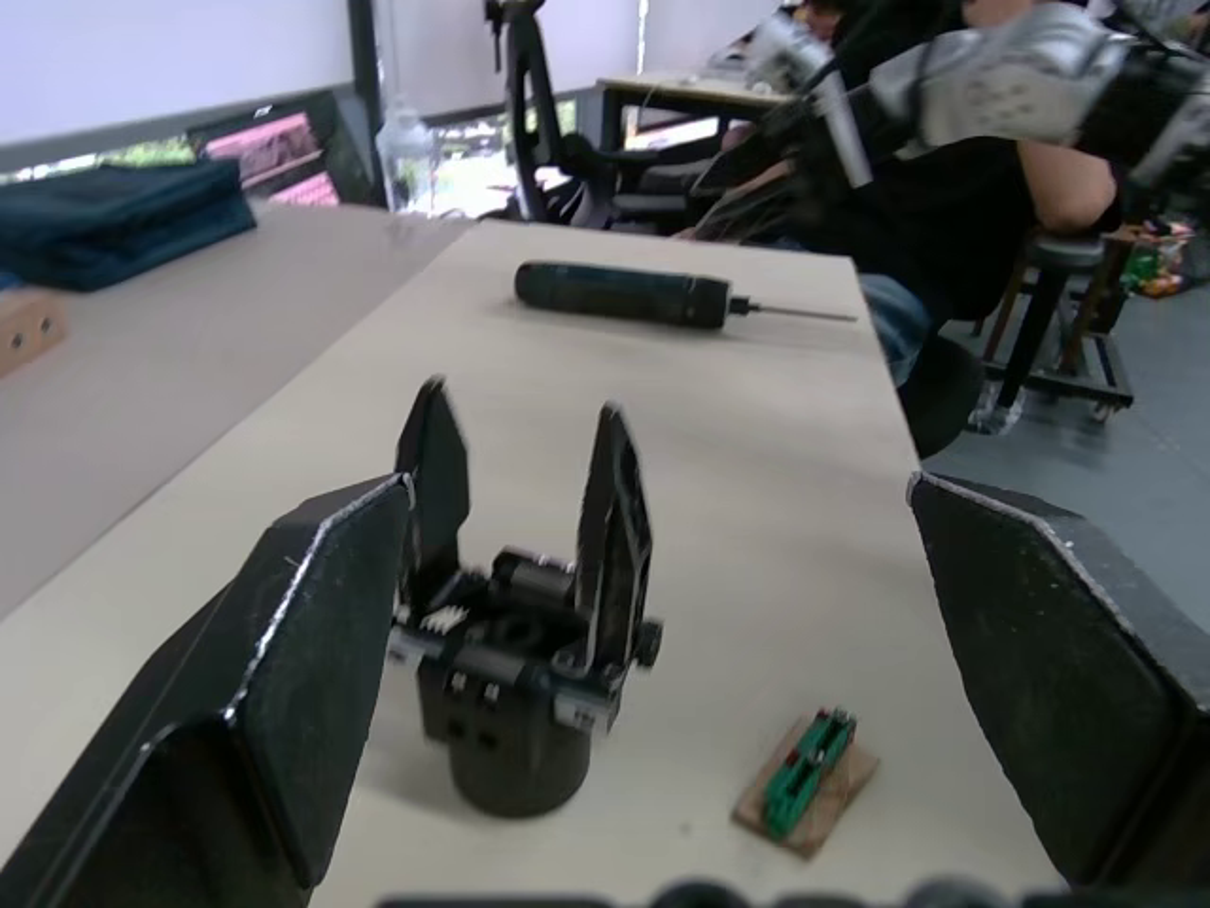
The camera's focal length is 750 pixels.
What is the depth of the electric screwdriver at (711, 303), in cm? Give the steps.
Physical span ≈ 26.8 cm
Opposite edges: (514, 281), (854, 319)
Apparent span = sqrt((854 - 514)^2 + (319 - 281)^2) = 342 px
Distance from the camera = focal length * physical span / apparent span = 750 * 26.8 / 342 = 58.8 cm
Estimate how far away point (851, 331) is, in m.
0.568
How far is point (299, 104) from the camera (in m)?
0.999
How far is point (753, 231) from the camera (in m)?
0.476
